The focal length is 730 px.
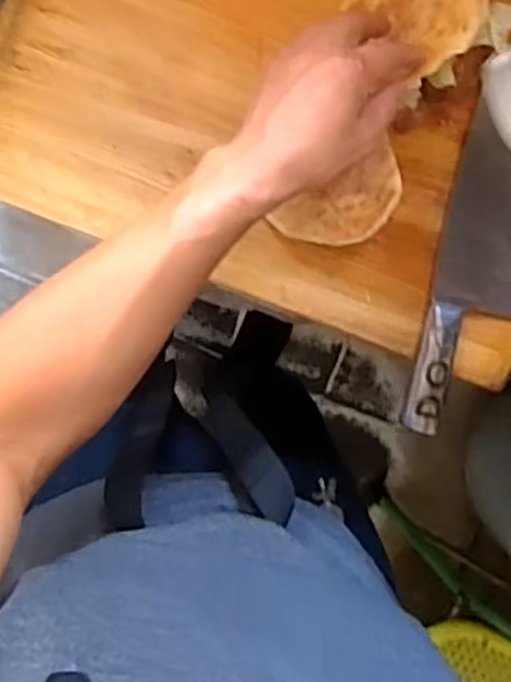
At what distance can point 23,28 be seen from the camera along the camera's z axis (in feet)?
1.696

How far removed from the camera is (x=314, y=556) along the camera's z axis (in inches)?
21.16

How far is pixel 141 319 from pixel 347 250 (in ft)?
0.800

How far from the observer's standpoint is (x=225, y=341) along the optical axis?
1477 millimetres

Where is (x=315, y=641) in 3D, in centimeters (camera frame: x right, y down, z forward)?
(2.8, 14.3, 39.3)

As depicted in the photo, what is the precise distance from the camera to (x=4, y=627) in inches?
11.34

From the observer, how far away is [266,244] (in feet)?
1.980

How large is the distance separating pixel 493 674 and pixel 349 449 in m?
0.444

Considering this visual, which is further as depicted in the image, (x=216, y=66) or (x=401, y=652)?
(x=216, y=66)

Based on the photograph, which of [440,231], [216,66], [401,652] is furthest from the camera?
[440,231]

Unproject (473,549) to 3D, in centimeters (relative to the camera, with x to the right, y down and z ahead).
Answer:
(42.4, 39.5, 157.7)

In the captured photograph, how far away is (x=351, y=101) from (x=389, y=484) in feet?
4.008

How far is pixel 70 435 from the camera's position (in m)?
0.412

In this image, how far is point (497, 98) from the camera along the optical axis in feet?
1.462

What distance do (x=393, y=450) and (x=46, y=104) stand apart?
118.2 centimetres

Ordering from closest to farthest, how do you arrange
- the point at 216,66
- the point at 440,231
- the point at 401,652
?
1. the point at 401,652
2. the point at 216,66
3. the point at 440,231

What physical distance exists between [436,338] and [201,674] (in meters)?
0.369

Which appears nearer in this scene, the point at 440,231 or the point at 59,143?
the point at 59,143

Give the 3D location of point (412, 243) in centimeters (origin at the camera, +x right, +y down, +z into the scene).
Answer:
(12.8, -8.3, 60.5)

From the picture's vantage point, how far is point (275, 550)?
1.657 ft

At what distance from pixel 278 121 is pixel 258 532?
0.270 metres

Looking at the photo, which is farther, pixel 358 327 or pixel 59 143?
pixel 358 327

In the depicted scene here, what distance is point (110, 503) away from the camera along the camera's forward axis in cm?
55.0
